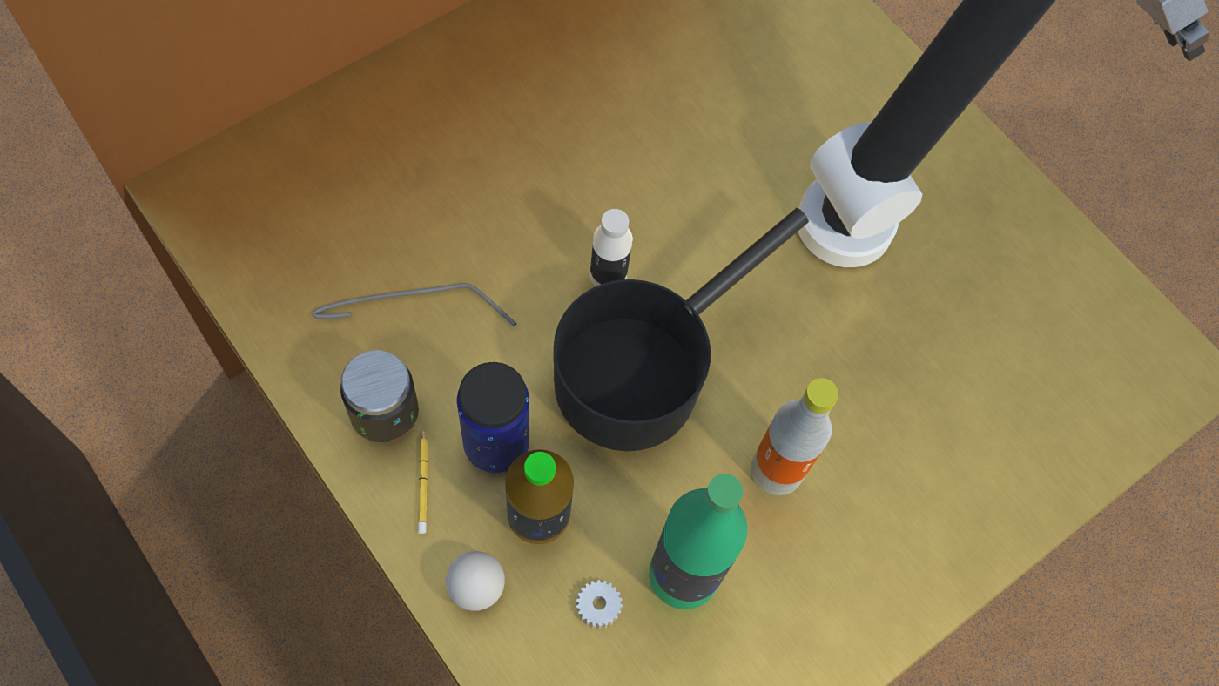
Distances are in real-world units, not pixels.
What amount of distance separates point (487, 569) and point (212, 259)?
510mm

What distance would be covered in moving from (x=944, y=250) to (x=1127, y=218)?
93.8 cm

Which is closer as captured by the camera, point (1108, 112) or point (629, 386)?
point (629, 386)

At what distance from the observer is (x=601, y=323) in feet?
4.620

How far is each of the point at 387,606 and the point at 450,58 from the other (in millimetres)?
842

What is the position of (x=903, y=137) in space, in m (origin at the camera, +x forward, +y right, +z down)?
(1.281, 0.312, -0.218)

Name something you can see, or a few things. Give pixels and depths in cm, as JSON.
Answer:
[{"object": "bottle", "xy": [795, 440], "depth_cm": 120.2}]

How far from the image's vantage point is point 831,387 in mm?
1144

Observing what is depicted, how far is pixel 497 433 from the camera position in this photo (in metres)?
1.212

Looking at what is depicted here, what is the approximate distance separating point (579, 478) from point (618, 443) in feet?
0.193

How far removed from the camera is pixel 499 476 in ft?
4.359

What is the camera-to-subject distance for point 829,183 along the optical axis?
1379 mm

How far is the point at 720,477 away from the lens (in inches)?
40.43

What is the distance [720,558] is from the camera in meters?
1.105

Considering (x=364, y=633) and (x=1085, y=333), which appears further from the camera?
(x=364, y=633)

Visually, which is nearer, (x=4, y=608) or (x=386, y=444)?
(x=386, y=444)

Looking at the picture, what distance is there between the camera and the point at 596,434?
1.321 m

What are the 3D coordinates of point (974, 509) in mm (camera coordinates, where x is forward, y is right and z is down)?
(1346, 408, 186)
